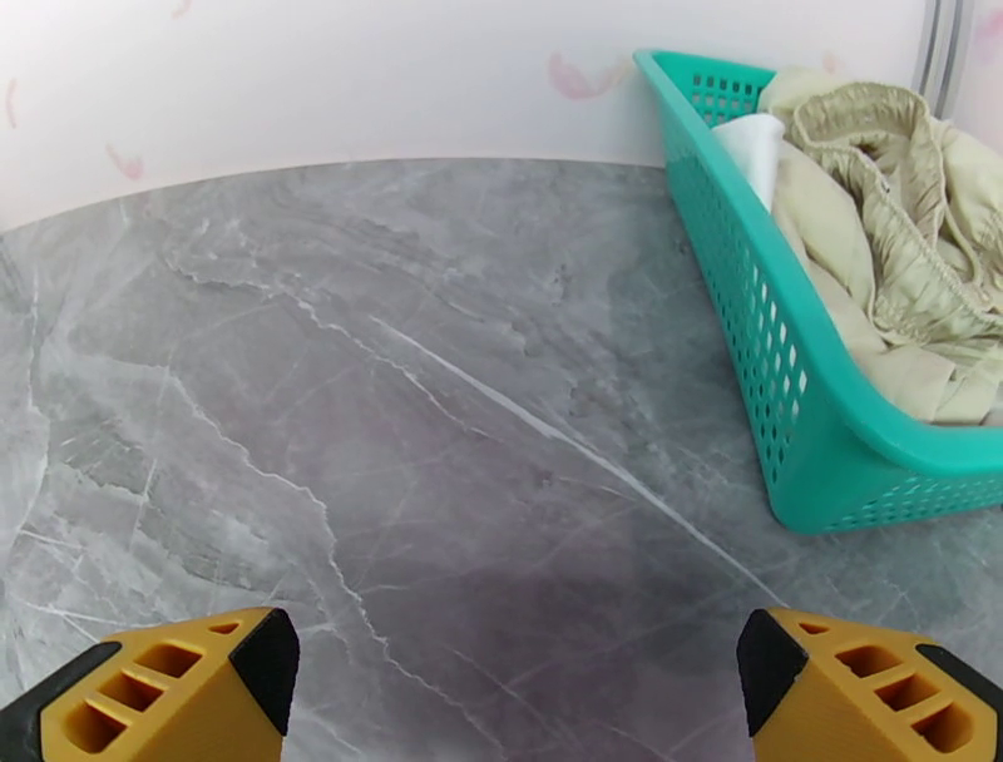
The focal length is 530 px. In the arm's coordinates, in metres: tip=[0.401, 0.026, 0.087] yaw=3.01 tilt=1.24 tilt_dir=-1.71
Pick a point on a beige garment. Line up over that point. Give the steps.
Beige garment: pixel (903, 252)
Going straight down, the gripper lands at: (522, 705)
Gap right in the image ≈ 0.171 m
Gap up in the image ≈ 0.140 m
Image right, in the arm's axes = (cos(yaw), sin(yaw)) = (cos(3.01), sin(3.01)) = (-0.991, 0.131)
Image up, in the arm's axes = (-sin(yaw), cos(yaw)) = (-0.131, -0.991)
Move = gap right × image right + gap up × image up = 0.171 × (-0.991, 0.131) + 0.140 × (-0.131, -0.991) = (-0.188, -0.116) m
Target = tip + move = (0.401, 0.026) + (-0.188, -0.116) = (0.213, -0.090) m
Distance to move = √((-0.188)² + (-0.116)²) = 0.221 m
Lined up before moving (within 0.02 m)? 0.221 ≥ 0.02, so no
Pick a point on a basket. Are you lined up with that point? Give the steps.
Basket: pixel (848, 461)
Going straight down, the gripper lands at: (522, 705)
Gap right in the image ≈ 0.094 m
Gap up in the image ≈ 0.045 m
Image right, in the arm's axes = (cos(yaw), sin(yaw)) = (cos(3.01), sin(3.01)) = (-0.991, 0.131)
Image up, in the arm's axes = (-sin(yaw), cos(yaw)) = (-0.131, -0.991)
Move = gap right × image right + gap up × image up = 0.094 × (-0.991, 0.131) + 0.045 × (-0.131, -0.991) = (-0.099, -0.032) m
Target = tip + move = (0.401, 0.026) + (-0.099, -0.032) = (0.302, -0.006) m
Distance to move = √((-0.099)² + (-0.032)²) = 0.104 m
Lined up (within 0.02 m)? 0.104 ≥ 0.02, so no
